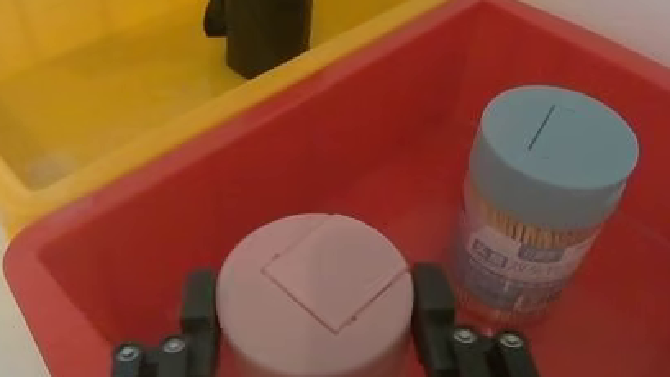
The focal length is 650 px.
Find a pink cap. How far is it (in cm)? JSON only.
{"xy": [313, 289], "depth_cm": 16.2}
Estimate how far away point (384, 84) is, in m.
0.27
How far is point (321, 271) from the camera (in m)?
0.17
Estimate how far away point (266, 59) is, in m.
0.33
